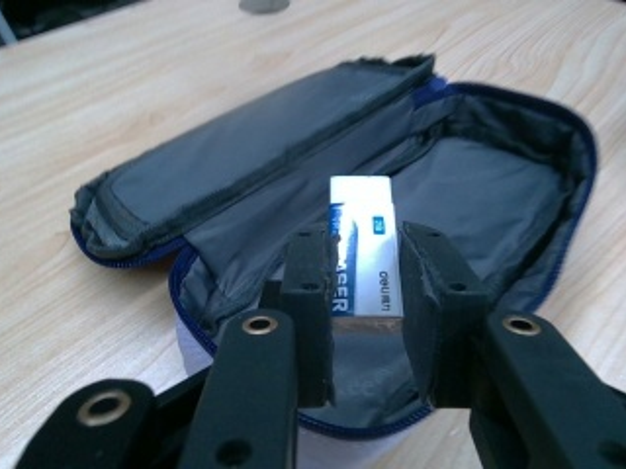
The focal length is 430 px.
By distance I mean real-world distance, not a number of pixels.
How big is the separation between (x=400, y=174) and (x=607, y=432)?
0.21 meters

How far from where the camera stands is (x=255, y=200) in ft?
0.67

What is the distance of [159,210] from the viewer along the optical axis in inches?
7.74

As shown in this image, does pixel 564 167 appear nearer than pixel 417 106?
Yes

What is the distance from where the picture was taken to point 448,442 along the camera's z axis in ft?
0.55

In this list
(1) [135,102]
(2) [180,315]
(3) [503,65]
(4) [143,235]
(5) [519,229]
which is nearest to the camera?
(2) [180,315]

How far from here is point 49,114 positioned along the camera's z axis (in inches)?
12.26

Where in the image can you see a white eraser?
(362, 243)

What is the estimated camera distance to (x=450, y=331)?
7.5 centimetres

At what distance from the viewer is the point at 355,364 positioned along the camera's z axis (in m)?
0.18

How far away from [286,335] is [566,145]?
217 mm

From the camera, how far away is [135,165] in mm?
245

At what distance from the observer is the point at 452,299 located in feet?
0.24

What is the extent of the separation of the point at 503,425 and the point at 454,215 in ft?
0.57

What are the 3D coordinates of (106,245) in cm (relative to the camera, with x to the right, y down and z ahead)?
(-9.6, 0.5, 20.0)

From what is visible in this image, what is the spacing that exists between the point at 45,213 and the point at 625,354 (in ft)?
1.02

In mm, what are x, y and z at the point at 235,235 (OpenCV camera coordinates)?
(-36, 0, 202)

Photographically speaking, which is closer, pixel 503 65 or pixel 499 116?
pixel 499 116
